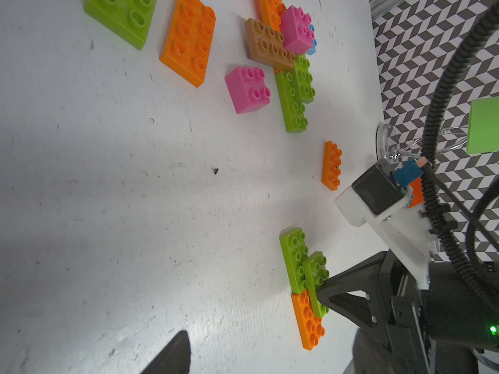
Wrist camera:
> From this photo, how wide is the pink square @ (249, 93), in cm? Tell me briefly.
About 3.6 centimeters, judging by the image.
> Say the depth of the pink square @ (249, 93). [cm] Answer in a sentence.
Its depth is about 20.2 centimeters.
